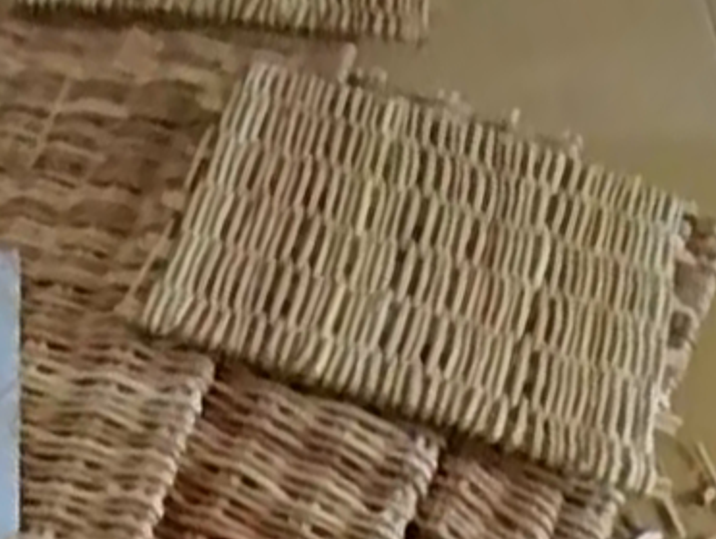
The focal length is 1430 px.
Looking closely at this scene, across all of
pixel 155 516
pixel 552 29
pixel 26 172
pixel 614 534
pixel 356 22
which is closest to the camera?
pixel 155 516

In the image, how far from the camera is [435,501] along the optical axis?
0.861 metres

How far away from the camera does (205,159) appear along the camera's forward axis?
957 mm

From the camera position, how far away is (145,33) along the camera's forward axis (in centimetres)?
107.9

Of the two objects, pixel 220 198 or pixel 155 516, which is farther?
pixel 220 198

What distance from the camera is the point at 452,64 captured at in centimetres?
111.6

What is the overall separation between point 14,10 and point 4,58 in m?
0.048

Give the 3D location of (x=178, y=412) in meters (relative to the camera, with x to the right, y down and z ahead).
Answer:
(-0.106, 0.084, 0.848)

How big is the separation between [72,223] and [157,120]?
0.111 m

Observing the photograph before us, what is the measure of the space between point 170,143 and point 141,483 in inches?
11.01

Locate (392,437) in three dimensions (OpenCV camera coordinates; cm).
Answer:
(2.0, 10.1, 87.6)

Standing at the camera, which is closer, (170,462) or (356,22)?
(170,462)

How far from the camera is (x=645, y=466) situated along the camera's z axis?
888mm

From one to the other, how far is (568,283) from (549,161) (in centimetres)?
10.1

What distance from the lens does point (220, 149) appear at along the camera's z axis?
0.959 m

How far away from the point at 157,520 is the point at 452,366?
20.7 centimetres

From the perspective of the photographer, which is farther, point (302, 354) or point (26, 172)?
point (26, 172)

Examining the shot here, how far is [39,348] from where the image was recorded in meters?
0.869

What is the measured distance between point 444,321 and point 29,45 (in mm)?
423

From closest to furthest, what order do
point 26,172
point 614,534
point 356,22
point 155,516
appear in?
point 155,516 < point 614,534 < point 26,172 < point 356,22

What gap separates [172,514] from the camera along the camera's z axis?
82.3 cm

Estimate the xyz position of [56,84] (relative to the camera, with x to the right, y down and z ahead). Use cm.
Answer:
(-22.0, -13.5, 102.8)

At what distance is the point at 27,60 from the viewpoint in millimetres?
1094
